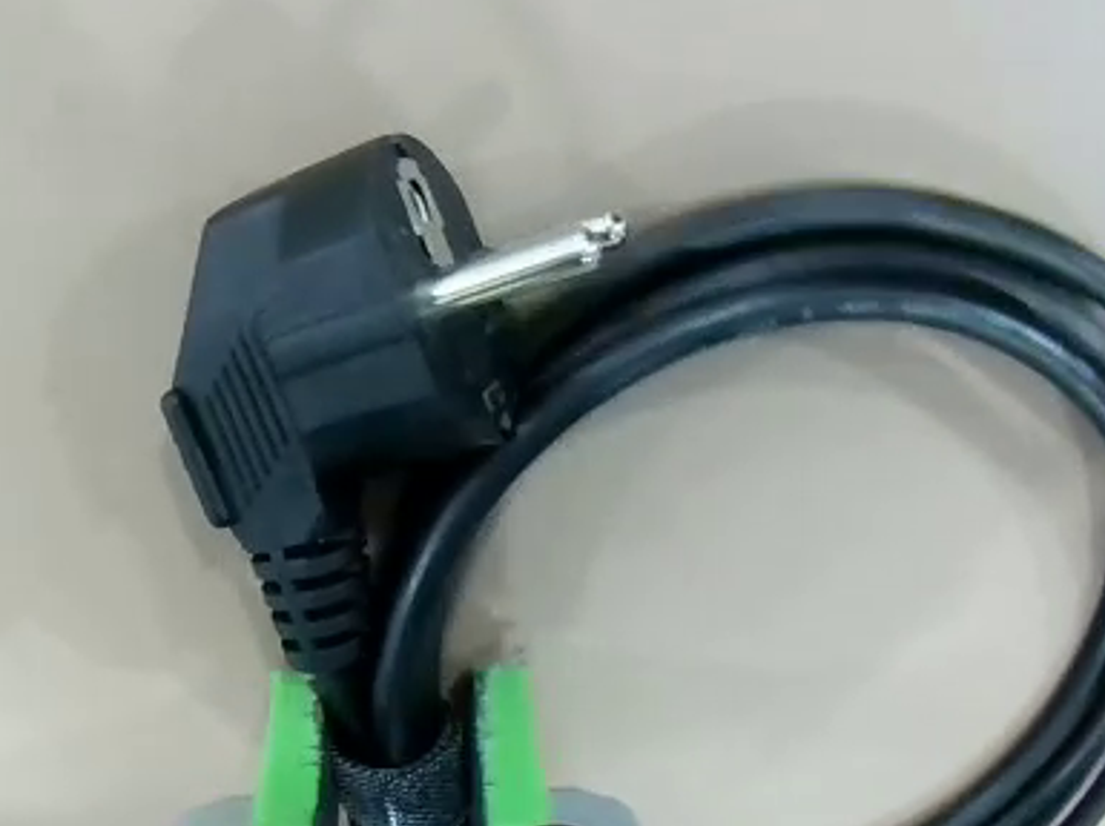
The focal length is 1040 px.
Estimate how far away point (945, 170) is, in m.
0.13
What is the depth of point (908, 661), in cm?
16.0
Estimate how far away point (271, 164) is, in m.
0.12
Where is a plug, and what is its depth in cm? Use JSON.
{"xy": [340, 351], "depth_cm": 10.7}
